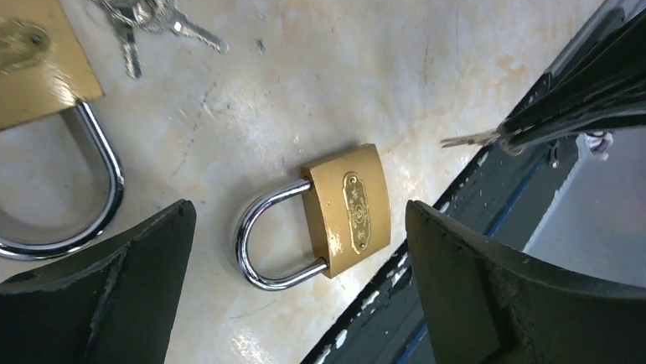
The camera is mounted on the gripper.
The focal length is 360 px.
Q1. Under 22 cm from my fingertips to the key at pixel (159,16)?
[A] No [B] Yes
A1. B

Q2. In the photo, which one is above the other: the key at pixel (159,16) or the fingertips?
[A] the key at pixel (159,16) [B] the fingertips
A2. A

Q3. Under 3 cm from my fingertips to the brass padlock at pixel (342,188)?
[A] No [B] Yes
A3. A

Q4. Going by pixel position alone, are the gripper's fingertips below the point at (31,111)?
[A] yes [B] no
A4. A

